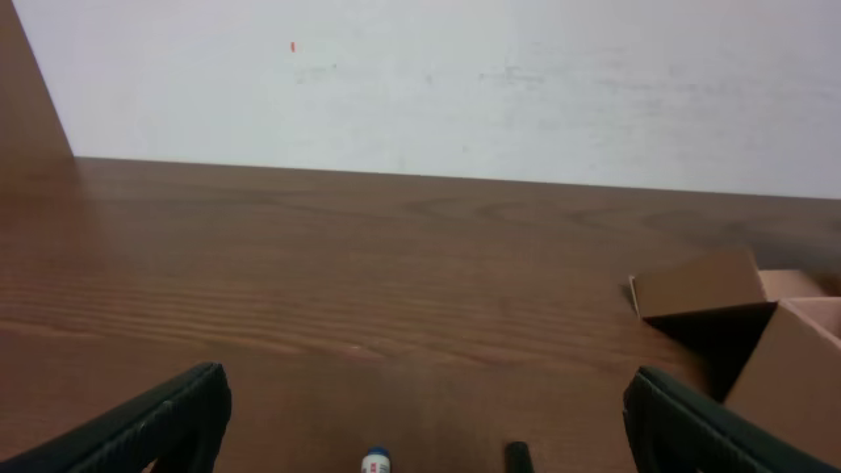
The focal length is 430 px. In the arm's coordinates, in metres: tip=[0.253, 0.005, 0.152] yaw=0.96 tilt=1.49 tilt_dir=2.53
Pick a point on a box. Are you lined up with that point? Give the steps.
Box: at (766, 342)
Going straight down, the gripper lands: below the image
Gap right in the image ≈ 0.200 m
Gap up in the image ≈ 0.113 m
Image right, in the arm's axes = (cos(yaw), sin(yaw)) = (cos(0.96), sin(0.96)) = (0.574, 0.819)
Image up, in the arm's axes = (-sin(yaw), cos(yaw)) = (-0.819, 0.574)
Move = gap right · image right + gap up · image up = 0.200 · (0.574, 0.819) + 0.113 · (-0.819, 0.574) = (0.022, 0.229) m
Target = tip + move = (0.253, 0.005) + (0.022, 0.229) = (0.275, 0.234) m
Distance to move = √(0.022² + 0.229²) = 0.230 m
Lined up (within 0.02 m)? 0.230 ≥ 0.02, so no
